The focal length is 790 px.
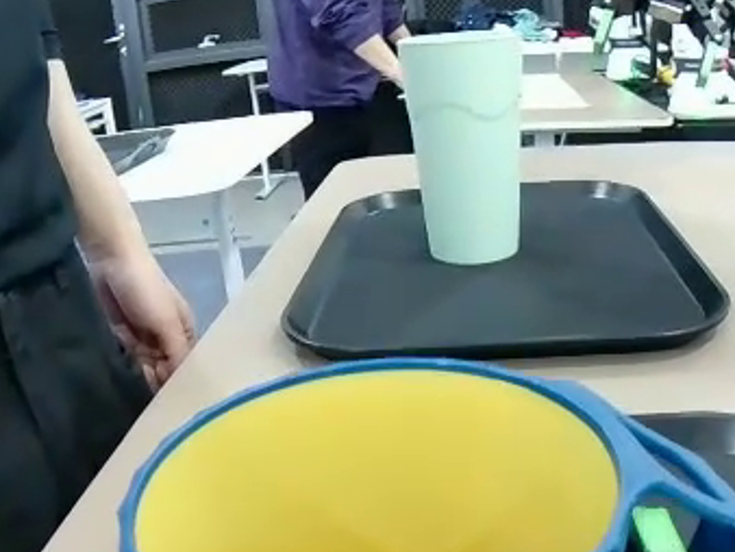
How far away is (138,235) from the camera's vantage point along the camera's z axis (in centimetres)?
58.5

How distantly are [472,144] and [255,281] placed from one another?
0.593ft

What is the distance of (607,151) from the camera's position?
889mm

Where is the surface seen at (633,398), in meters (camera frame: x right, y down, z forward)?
(0.125, 0.057, 0.353)

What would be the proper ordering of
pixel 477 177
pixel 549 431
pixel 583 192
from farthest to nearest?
pixel 583 192 > pixel 477 177 > pixel 549 431

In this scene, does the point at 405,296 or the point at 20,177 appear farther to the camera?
the point at 405,296

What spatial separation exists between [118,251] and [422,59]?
261 millimetres

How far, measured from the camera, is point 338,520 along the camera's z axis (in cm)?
13.9

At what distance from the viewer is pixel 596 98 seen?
6.627 ft

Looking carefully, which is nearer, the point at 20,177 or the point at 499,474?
the point at 499,474

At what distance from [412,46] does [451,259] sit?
0.499ft

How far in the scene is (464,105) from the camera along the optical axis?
507mm

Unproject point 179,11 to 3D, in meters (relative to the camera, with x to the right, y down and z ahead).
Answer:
(-1.188, -1.668, 4.690)

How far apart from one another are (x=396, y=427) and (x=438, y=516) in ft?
0.063

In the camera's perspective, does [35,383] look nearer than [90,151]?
Yes

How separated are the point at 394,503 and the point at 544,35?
3.934m

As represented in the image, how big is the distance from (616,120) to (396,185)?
110.7cm

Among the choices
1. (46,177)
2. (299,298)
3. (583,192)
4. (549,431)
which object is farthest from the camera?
(583,192)

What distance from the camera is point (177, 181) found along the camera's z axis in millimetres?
1008

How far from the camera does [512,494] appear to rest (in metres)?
0.131

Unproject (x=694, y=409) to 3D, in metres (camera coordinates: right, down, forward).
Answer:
(0.150, 0.061, 0.337)

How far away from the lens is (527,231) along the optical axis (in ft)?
1.979

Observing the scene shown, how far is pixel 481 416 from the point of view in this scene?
133 millimetres
